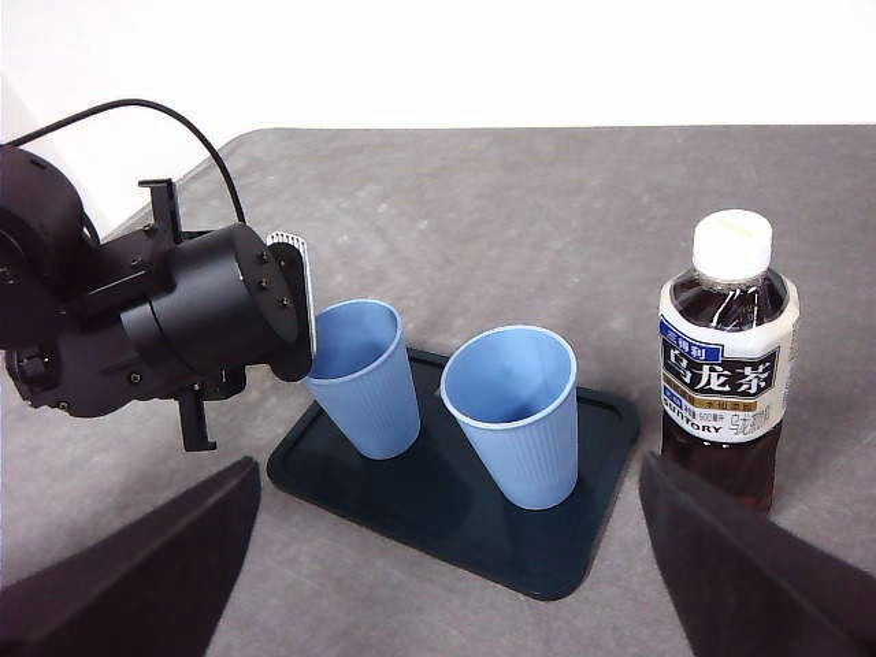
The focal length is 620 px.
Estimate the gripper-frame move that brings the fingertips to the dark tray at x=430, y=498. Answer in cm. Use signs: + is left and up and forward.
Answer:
[1.4, -20.4, 26.4]
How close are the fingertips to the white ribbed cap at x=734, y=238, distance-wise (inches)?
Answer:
7.7
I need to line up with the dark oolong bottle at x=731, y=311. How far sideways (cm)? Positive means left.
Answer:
-12.3
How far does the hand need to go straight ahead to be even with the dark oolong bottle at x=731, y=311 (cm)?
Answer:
15.0
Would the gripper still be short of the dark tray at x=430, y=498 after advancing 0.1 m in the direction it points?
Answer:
Yes.
